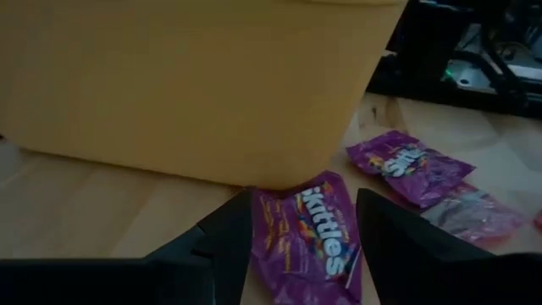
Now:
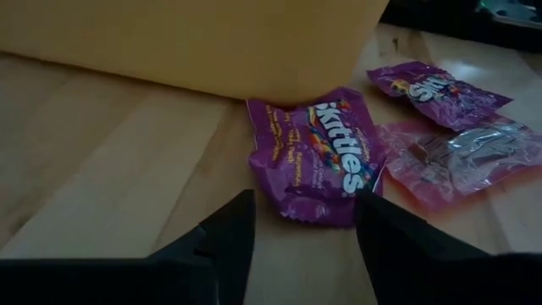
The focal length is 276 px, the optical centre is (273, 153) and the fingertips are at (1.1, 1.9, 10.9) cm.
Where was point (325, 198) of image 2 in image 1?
[311, 281]
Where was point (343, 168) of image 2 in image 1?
[325, 252]
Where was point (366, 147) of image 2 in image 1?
[346, 229]
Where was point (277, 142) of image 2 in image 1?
[270, 231]
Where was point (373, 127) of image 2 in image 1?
[351, 208]
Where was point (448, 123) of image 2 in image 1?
[418, 199]
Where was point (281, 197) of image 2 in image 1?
[274, 285]
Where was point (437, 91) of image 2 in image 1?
[408, 165]
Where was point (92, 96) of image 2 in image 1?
[111, 188]
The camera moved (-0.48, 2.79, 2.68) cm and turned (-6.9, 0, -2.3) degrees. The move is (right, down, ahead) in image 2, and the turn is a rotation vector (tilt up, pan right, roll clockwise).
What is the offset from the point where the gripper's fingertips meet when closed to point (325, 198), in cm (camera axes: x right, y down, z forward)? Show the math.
In image 1: (311, 281)
Lens distortion: small
Without the rotation = (311, 281) rotated by (6.9, 0, 2.3) degrees = (305, 244)
Parallax in y = 244 − 198 = 46 px
Pixels from centre = 244 − 153 = 91 px
Depth = (focal length × move down − pixels from centre × move ahead) / parallax = (276 × 2.79 − 91 × 2.68) / 46 = (770.04 − 243.88) / 46 = 526.16 / 46 = 11.4 cm
Right of the camera = (x − centre x) × depth / focal length = (325 − 273) × 11.4 / 276 = 2.1 cm
Down from the camera = (y − centre y) × depth / focal length = (198 − 153) × 11.4 / 276 = 1.9 cm
Offset = (right, down, depth) − fingertips = (2.1, 1.9, 11.4) − (1.1, 1.9, 10.9) = (1.0, 0.0, 0.5) cm
Between the fingers? yes
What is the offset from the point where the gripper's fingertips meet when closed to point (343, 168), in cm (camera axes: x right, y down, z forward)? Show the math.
In image 1: (325, 252)
Lens distortion: small
Without the rotation = (325, 252) rotated by (6.9, 0, 2.3) degrees = (320, 218)
Parallax in y = 218 − 168 = 50 px
Pixels from centre = 218 − 153 = 65 px
Depth = (focal length × move down − pixels from centre × move ahead) / parallax = (276 × 2.79 − 65 × 2.68) / 50 = (770.04 − 174.2) / 50 = 595.84 / 50 = 11.9 cm
Right of the camera = (x − centre x) × depth / focal length = (343 − 273) × 11.9 / 276 = 3.0 cm
Down from the camera = (y − centre y) × depth / focal length = (168 − 153) × 11.9 / 276 = 0.6 cm
Offset = (right, down, depth) − fingertips = (3.0, 0.6, 11.9) − (1.1, 1.9, 10.9) = (1.9, -1.3, 1.0) cm
Between the fingers? maybe
